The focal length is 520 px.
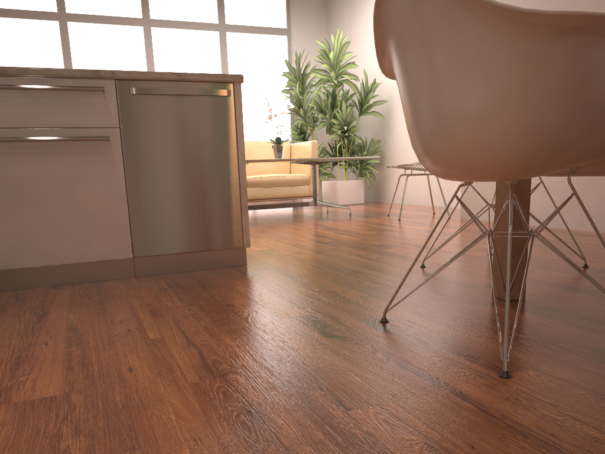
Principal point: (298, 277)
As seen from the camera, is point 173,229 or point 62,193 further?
point 173,229

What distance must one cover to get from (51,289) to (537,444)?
1981 millimetres

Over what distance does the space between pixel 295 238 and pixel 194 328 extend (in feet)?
6.79

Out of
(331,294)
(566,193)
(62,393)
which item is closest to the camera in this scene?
(62,393)

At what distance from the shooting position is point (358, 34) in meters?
7.04

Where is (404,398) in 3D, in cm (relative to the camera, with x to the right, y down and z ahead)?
(21, 24, 104)

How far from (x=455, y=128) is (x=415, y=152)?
0.68 feet

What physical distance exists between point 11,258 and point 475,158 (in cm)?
190

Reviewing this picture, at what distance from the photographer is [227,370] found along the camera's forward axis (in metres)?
1.22

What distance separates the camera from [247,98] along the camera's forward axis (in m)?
7.56

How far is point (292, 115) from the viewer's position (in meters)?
7.85

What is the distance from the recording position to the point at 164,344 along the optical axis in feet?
4.67

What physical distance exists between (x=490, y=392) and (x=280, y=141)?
168 inches

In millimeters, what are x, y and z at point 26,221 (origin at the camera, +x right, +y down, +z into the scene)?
(-1139, -233, 2180)

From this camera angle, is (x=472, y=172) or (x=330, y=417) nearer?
(x=330, y=417)

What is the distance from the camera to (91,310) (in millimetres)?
1835

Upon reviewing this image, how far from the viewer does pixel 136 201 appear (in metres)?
2.33

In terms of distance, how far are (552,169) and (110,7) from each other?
23.1 ft

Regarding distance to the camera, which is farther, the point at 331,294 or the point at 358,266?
the point at 358,266

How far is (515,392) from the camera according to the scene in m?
1.05

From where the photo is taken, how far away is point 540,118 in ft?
3.54

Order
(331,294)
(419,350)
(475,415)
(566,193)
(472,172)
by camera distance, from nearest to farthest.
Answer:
(475,415) → (472,172) → (419,350) → (331,294) → (566,193)

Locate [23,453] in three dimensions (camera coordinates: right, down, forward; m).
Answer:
(-0.47, 0.30, 0.88)
